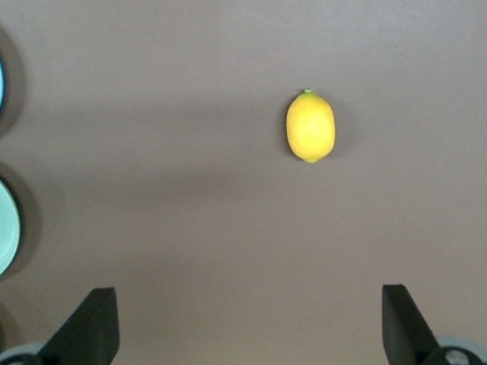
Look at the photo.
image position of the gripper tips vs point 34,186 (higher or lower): lower
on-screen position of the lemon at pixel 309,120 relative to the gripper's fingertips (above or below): above
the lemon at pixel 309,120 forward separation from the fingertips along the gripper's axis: 38.7 centimetres
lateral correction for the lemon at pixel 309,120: right
